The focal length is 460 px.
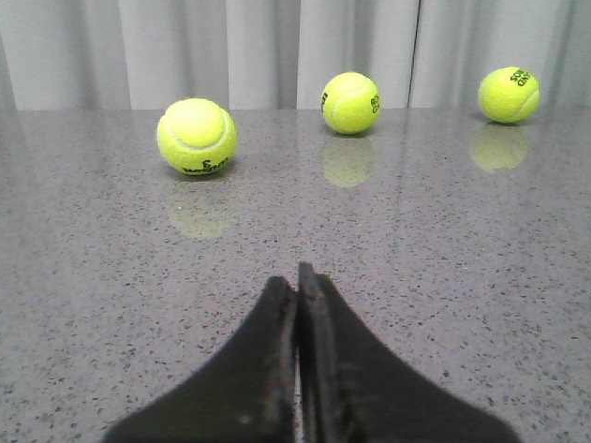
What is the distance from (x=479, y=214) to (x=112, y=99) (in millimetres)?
522

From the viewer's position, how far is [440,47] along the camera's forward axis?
611 millimetres

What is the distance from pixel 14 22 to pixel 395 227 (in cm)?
55.5

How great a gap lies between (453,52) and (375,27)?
11.6cm

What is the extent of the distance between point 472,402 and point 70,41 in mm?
630

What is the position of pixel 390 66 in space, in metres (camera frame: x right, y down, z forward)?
(0.129, -0.211, 0.621)

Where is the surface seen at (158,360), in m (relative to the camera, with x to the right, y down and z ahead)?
(-0.064, 0.064, 0.218)

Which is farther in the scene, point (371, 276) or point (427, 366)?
point (371, 276)

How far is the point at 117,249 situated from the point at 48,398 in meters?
0.13

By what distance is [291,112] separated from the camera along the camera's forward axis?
635mm

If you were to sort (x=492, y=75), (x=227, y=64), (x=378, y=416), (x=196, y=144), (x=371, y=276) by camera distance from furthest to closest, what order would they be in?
(x=227, y=64) → (x=492, y=75) → (x=196, y=144) → (x=371, y=276) → (x=378, y=416)

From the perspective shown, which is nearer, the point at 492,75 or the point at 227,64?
the point at 492,75

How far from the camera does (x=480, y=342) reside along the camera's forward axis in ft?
0.74

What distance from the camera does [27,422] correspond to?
0.619ft

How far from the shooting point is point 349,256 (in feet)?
0.97

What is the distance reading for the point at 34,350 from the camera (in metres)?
0.23

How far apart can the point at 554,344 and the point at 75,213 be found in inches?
13.12

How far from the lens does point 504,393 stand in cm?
19.7

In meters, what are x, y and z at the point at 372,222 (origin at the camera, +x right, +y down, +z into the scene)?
(0.056, 0.001, 0.336)

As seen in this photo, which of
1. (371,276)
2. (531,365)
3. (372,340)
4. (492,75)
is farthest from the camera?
(492,75)

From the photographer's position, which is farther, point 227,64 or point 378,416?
point 227,64

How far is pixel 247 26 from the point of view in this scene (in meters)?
0.59

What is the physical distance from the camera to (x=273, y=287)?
0.380 ft
